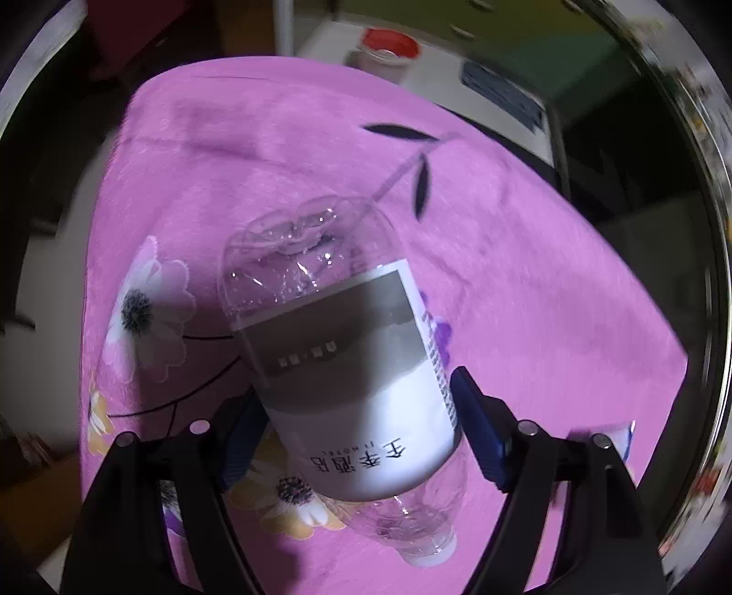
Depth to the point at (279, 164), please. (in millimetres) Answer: The point at (279, 164) appears at a camera distance of 105 millimetres.
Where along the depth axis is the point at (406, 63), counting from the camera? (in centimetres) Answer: From where the picture was taken, the point at (406, 63) is about 79.1 centimetres away.
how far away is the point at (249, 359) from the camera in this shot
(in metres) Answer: The range from the camera to the point at (249, 359) is 0.078 metres.
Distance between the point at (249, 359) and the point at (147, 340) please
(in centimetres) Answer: From the point at (249, 359) to the point at (147, 340) it is 7.0 centimetres.
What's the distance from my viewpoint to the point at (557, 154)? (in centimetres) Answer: Seen from the camera, the point at (557, 154) lies at a depth of 102.6 centimetres.
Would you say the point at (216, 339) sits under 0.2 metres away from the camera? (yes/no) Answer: Yes
